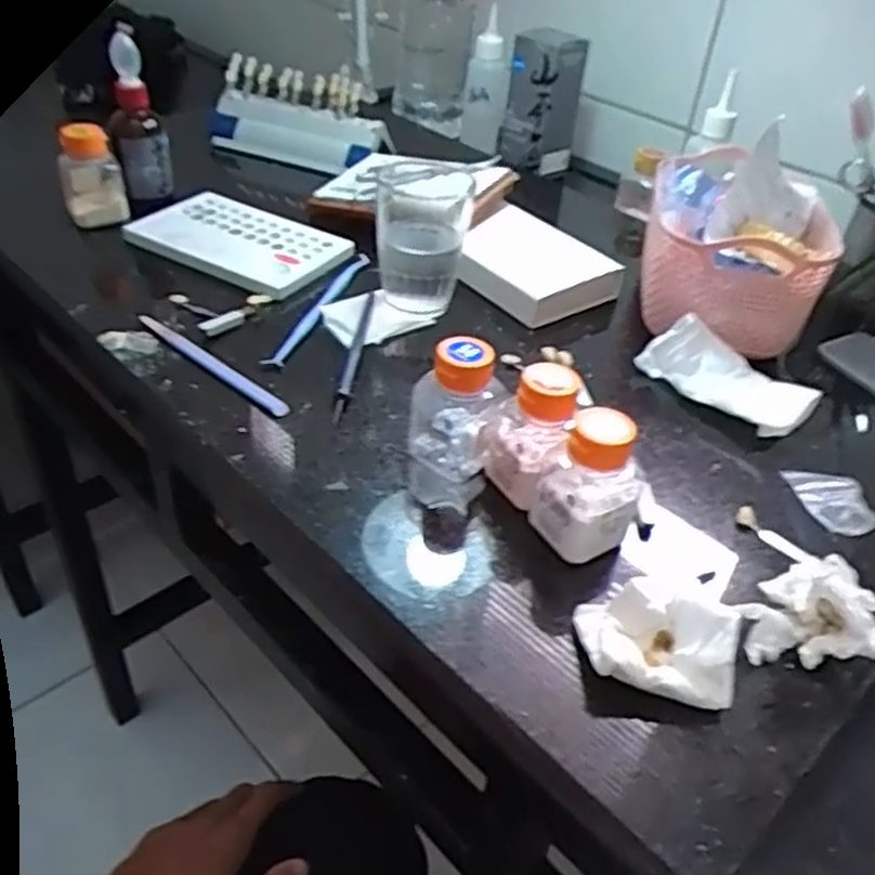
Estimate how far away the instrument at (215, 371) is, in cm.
50.8
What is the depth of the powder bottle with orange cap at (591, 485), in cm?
38.7
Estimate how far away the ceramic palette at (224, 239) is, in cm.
63.4
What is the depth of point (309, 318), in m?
0.561
